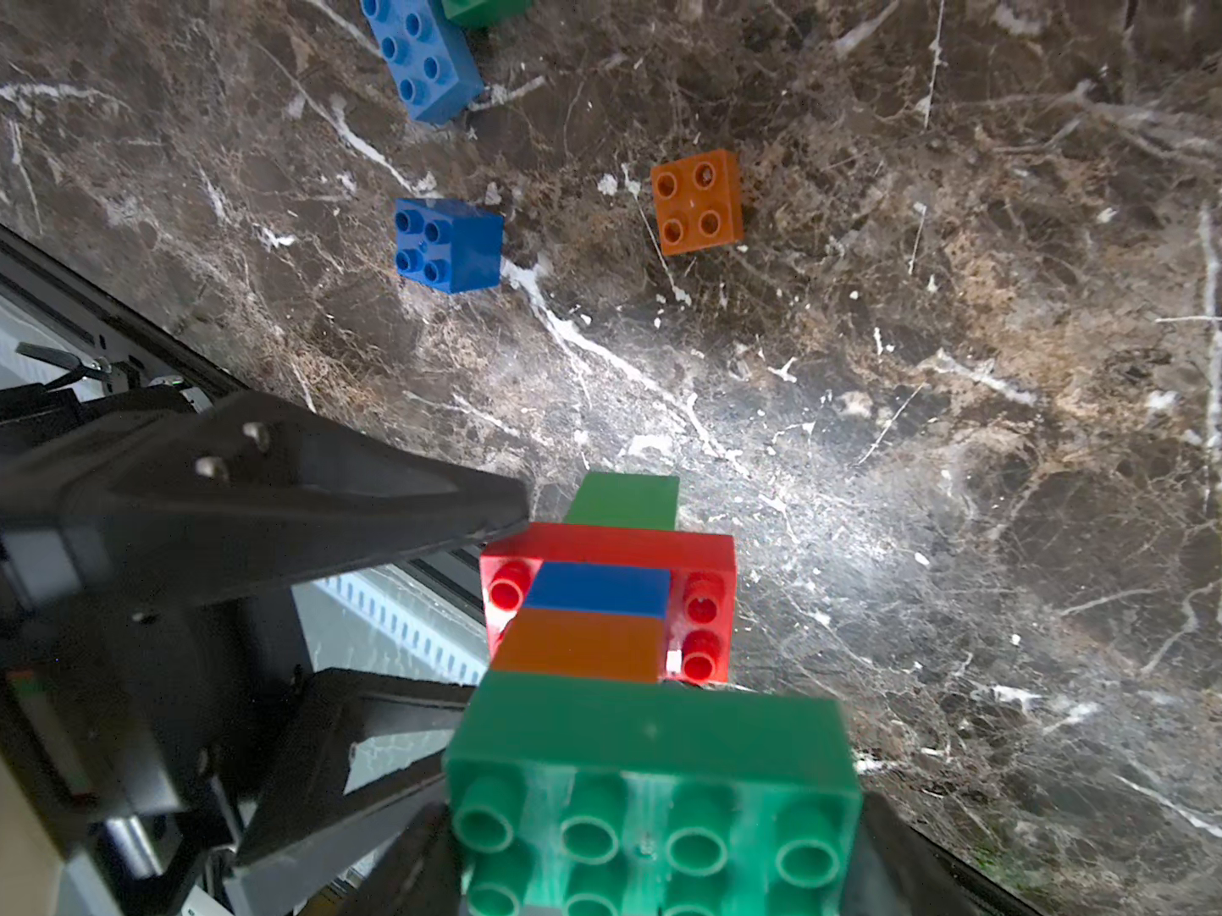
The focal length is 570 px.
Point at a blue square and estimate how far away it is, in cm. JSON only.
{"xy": [449, 246], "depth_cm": 25.9}
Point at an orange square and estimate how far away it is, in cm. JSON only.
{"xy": [699, 201], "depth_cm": 23.1}
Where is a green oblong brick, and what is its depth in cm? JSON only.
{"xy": [652, 792], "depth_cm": 8.5}
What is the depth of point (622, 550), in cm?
14.2
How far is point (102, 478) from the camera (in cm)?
10.3
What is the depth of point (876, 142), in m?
0.22
